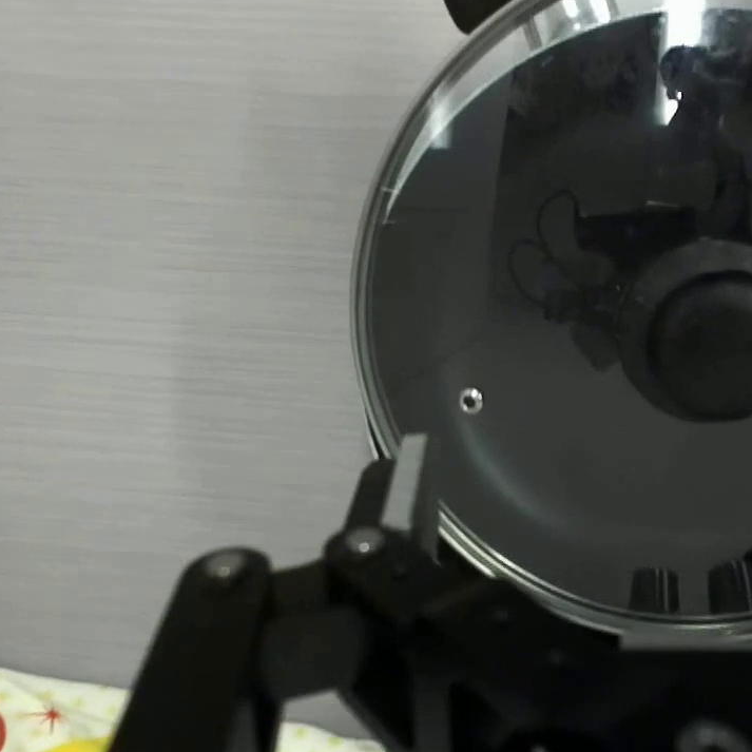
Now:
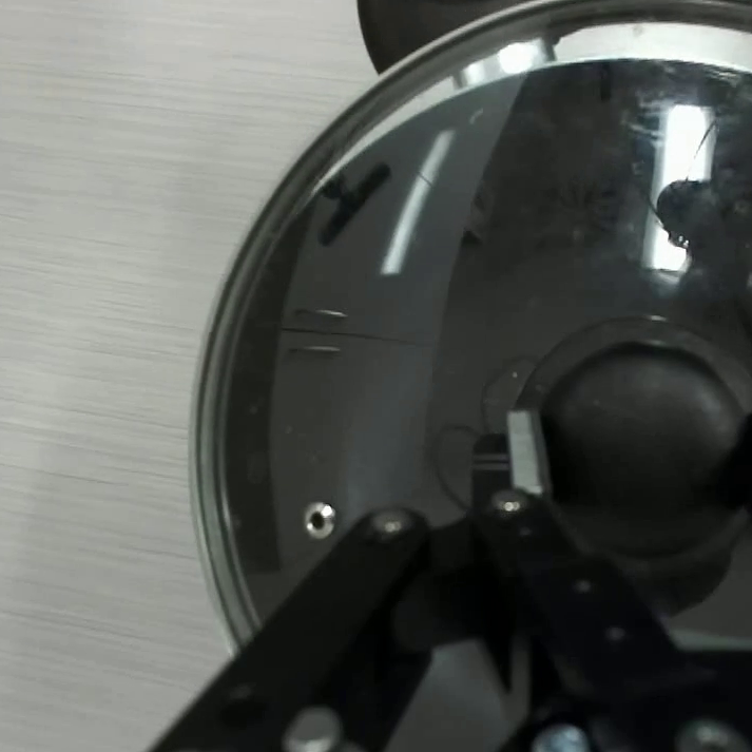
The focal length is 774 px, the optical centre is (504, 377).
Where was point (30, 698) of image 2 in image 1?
[163, 556]
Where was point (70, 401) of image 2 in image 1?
[141, 315]
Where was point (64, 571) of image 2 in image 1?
[169, 456]
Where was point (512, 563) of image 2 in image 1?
on the gripper
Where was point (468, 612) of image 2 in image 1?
on the gripper
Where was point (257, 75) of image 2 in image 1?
out of view
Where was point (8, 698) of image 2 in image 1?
[145, 558]
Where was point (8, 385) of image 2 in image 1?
[82, 306]
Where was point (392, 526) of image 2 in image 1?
on the gripper
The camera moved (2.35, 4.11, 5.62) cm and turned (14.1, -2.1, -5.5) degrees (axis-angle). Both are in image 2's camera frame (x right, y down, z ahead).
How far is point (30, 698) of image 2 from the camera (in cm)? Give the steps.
Match in image 1: (163, 556)
Lens distortion: small
Corrected for the turn = (163, 556) rotated by (-14.1, 2.1, 5.5) degrees = (142, 732)
Parallax in x = 142 - 30 = 112 px
Pixels from centre = 142 - 504 = -362 px
Depth = (focal length * move right - pixels from centre * move ahead) / parallax = (774 * 2.35 - (-362) * 5.62) / 112 = (1818.9 - (-2034.44)) / 112 = 3853.34 / 112 = 34.4 cm
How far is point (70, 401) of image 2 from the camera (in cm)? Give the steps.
Match in image 1: (141, 315)
Lens distortion: small
Corrected for the turn = (141, 315) rotated by (-14.1, 2.1, 5.5) degrees = (172, 473)
Parallax in x = 172 - 70 = 102 px
Pixels from centre = 172 - 504 = -332 px
Depth = (focal length * move right - pixels from centre * move ahead) / parallax = (774 * 2.35 - (-332) * 5.62) / 102 = (1818.9 - (-1865.84)) / 102 = 3684.74 / 102 = 36.1 cm
